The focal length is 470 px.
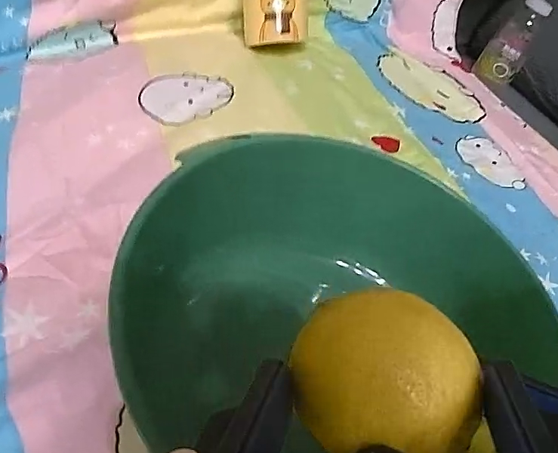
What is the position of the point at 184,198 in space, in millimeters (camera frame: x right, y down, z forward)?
(-42, -12, 204)

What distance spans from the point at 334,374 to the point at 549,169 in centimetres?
50.3

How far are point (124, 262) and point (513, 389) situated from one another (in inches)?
5.25

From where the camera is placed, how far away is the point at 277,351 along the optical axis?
0.766 ft

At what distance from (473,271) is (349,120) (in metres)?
0.219

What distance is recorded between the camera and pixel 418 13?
61.2 centimetres

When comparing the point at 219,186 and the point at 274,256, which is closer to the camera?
the point at 219,186

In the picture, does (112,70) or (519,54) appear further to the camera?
(519,54)

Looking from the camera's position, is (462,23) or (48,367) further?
(462,23)

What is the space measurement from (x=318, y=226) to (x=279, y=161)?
48 mm

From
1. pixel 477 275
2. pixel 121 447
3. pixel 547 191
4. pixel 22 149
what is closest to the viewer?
pixel 121 447

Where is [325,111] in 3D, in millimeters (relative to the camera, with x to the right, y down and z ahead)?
(40, -106, 417)

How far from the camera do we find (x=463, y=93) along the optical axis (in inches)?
22.65

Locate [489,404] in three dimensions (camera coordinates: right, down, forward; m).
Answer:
(0.050, 0.044, 0.099)

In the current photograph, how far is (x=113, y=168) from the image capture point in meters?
0.314

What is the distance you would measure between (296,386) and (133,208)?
0.209 meters

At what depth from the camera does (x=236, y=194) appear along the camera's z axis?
23.0 centimetres

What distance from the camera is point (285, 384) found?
4.45 inches

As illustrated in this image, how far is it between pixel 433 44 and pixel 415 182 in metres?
0.494

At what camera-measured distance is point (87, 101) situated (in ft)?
1.170

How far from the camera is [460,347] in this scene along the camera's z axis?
4.34 inches

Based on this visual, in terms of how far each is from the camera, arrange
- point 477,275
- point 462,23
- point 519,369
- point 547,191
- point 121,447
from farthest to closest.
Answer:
point 462,23, point 547,191, point 477,275, point 519,369, point 121,447

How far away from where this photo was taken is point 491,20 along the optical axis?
0.667 metres
